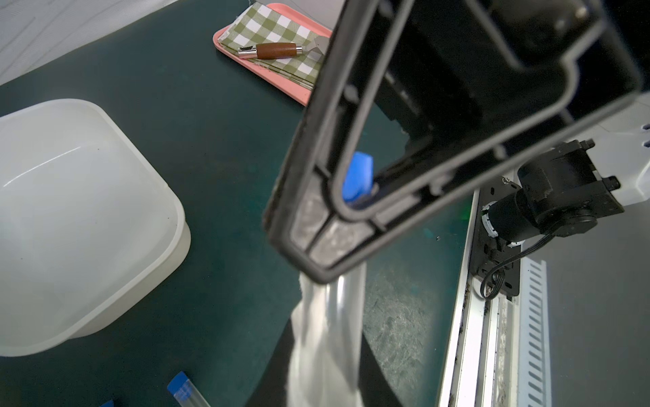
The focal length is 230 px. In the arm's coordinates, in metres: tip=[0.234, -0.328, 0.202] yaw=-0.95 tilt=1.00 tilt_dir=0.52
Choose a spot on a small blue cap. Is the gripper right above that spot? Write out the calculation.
Small blue cap: at (179, 380)
Where the gripper would land: (295, 332)
Offset right in the image ≈ -0.110 m
Offset up in the image ≈ -0.038 m
Image right, in the arm's axes = (cos(yaw), sin(yaw)) = (cos(-0.95), sin(-0.95)) = (0.582, -0.813)
Image up, in the arm's axes = (-sin(yaw), cos(yaw)) = (0.813, 0.582)
Move = offset right × image right + offset up × image up = -0.110 × (0.582, -0.813) + (-0.038) × (0.813, 0.582) = (-0.095, 0.067) m
Goal = tip + move = (0.234, -0.328) + (-0.095, 0.067) = (0.139, -0.261) m
Distance to move = √((-0.095)² + 0.067²) = 0.116 m
Lined up (within 0.02 m)? 0.116 ≥ 0.02, so no
